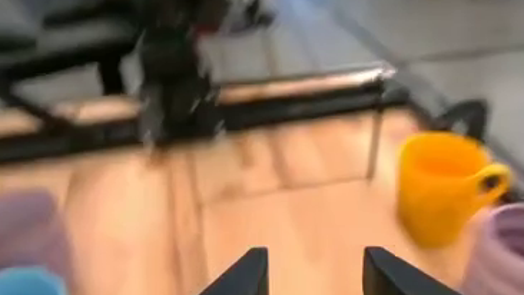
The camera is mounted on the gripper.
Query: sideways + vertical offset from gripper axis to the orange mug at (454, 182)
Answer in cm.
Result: right 16.1 centimetres, down 10.1 centimetres
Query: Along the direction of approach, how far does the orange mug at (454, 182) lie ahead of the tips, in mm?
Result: about 325 millimetres
